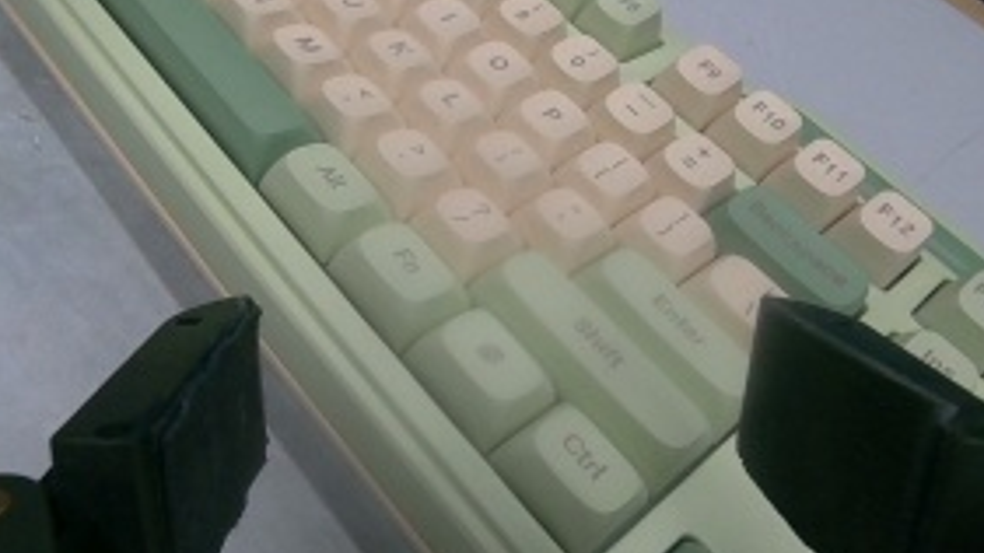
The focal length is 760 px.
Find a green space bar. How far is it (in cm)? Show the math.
Position in the image: (218, 82)
Edge pixels: (142, 48), (198, 1)
Size in pixels = sqrt((198 - 142)^2 + (48 - 1)^2) = 73 px
Physical size ≈ 1.6 cm
Distance from the camera = focal length * physical size / size in pixels = 760 * 1.6 / 73 = 16.7 cm
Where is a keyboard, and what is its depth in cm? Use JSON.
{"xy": [502, 190], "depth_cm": 15.7}
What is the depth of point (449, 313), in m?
0.138
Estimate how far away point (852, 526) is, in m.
0.081
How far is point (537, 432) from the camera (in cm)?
12.5
